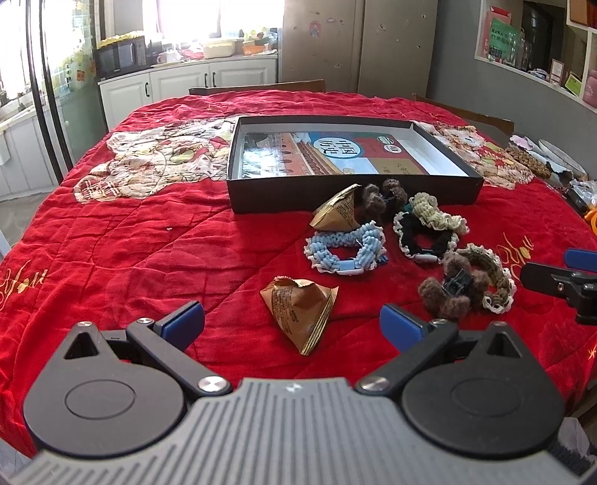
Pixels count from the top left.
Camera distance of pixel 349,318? 7.7 inches
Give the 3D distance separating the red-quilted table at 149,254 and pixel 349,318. 7.4 inches
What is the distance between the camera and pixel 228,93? 26.0 inches
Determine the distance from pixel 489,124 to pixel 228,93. 38.2 inches
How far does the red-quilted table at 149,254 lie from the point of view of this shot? 9.4 inches
